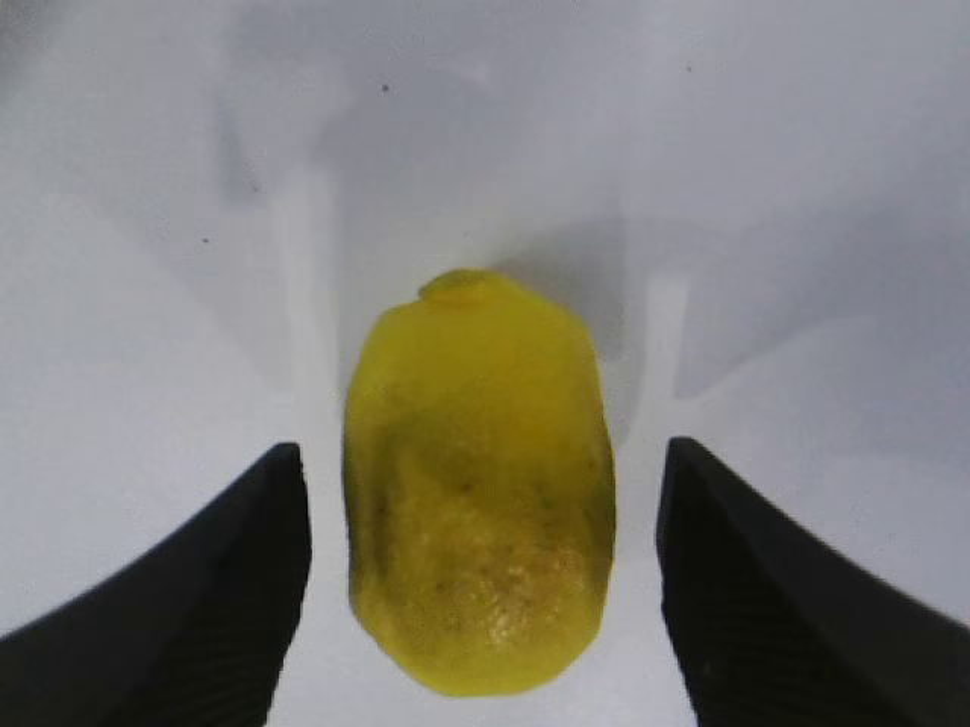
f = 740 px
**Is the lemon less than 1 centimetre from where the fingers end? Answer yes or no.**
No

